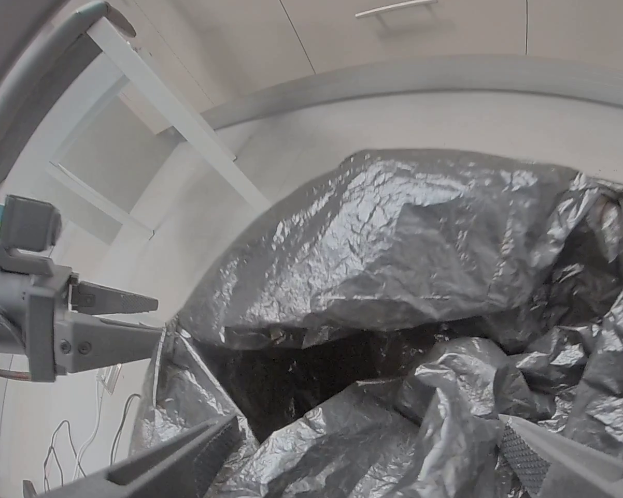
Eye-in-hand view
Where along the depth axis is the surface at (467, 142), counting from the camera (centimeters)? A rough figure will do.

Somewhere near 43 cm.

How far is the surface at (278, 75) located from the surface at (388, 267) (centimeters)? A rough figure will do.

Just about 74 cm.

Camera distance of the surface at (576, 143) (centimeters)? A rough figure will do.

Estimated at 33 cm.

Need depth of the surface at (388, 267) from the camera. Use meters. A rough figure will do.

0.08 m.

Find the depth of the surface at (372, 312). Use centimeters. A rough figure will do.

8 cm or so.

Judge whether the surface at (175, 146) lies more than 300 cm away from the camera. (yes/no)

no

